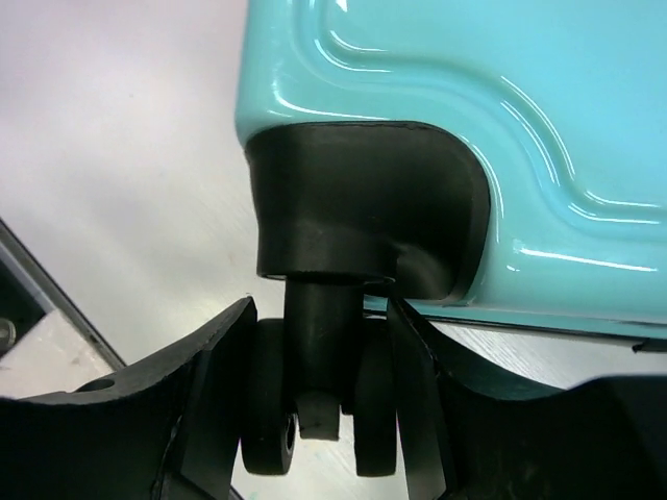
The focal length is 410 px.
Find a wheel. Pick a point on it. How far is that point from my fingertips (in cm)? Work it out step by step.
Where the fingertips would meet: pixel (321, 306), depth ≈ 14.9 cm
Wheel: pixel (267, 419), depth ≈ 11.5 cm
Ahead = object depth − fingertip depth = 11.5 − 14.9 = -3.4 cm
Right of the fingertips ≈ -1.4 cm
Down from the fingertips ≈ 2.7 cm
Straight-line distance = √(ahead² + right² + down²) = √((-3.4)² + (-1.4)² + 2.7²) = 4.6 cm
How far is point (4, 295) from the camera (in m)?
0.357
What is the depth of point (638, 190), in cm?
11.0
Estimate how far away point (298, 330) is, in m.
0.120
